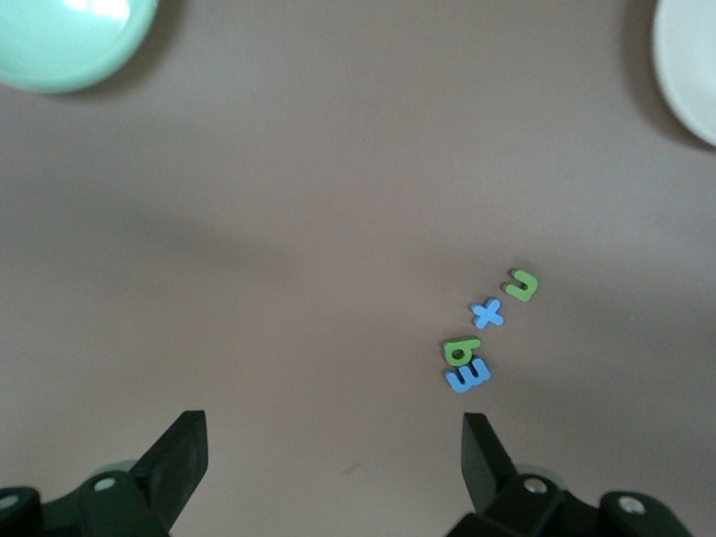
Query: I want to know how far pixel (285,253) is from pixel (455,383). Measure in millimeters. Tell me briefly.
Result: About 197 millimetres, straight-line.
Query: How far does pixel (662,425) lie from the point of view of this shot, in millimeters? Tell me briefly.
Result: Roughly 418 millimetres.
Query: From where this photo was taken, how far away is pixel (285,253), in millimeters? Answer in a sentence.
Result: It's about 384 millimetres away.
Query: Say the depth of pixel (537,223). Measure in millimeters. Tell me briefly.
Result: 373 millimetres or so.
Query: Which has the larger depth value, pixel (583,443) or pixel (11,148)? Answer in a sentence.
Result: I think pixel (583,443).
